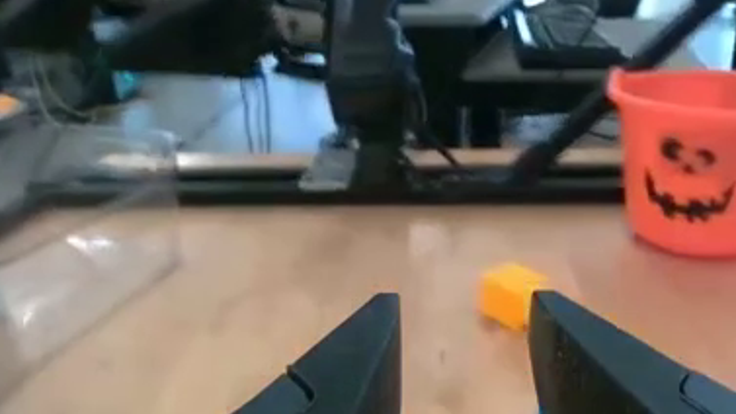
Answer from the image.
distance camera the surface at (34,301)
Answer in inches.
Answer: 19.7 in.
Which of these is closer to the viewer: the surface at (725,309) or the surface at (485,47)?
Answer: The surface at (725,309).
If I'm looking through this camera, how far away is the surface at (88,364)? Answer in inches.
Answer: 16.9 in.
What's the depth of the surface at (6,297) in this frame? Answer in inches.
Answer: 19.1 in.
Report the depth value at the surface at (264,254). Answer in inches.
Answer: 22.3 in.
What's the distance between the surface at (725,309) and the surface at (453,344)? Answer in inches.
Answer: 7.9 in.
